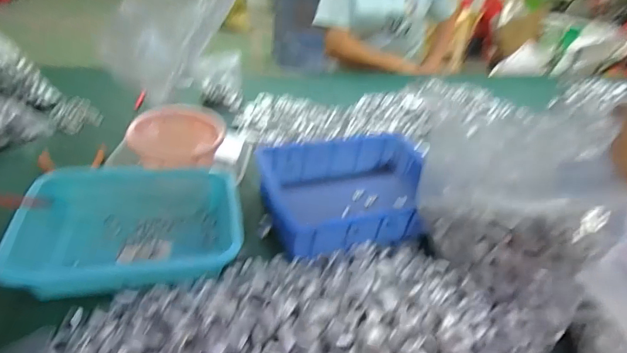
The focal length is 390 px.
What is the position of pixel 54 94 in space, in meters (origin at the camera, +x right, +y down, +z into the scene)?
(-0.536, -0.169, 0.798)

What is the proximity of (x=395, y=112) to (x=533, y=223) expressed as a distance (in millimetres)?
547

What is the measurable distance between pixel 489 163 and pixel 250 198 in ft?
1.724

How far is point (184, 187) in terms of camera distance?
627 mm

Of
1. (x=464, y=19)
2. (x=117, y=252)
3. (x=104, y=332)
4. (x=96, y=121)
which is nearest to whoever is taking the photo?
(x=104, y=332)

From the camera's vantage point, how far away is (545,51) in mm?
2467

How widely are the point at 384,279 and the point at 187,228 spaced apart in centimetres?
30.7

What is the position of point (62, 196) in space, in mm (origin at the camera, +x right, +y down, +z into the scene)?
(-353, 28, 542)

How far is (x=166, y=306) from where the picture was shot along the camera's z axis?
1.300 ft

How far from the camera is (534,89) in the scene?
118.9cm

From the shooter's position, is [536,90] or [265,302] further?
[536,90]

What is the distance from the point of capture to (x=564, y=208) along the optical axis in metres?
0.429

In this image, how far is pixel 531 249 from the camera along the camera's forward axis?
435 millimetres

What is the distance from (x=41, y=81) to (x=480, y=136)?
3.146 ft

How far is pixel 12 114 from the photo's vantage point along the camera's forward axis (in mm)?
678

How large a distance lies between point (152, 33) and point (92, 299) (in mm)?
376

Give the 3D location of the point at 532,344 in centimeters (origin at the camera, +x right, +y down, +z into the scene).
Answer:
(26.3, 20.2, 46.3)

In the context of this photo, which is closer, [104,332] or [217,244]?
[104,332]

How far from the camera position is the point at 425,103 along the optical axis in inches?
39.46

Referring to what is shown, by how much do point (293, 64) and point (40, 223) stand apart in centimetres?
205.0

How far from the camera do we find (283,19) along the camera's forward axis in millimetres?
2570

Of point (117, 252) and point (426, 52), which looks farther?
point (426, 52)

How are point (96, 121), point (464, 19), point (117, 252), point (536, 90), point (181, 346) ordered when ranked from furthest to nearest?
point (464, 19) → point (536, 90) → point (96, 121) → point (117, 252) → point (181, 346)
